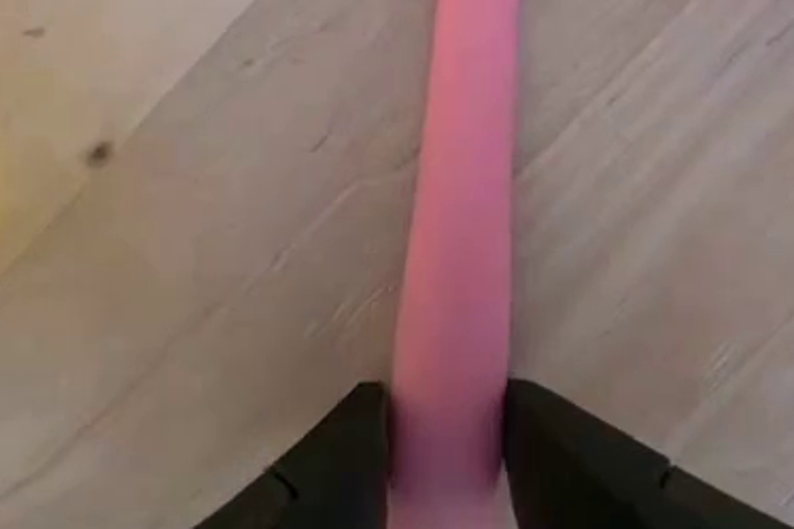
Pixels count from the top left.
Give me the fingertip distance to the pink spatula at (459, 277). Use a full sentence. From the end effector fingertips to the pink spatula at (459, 277) it is 0.8 inches.
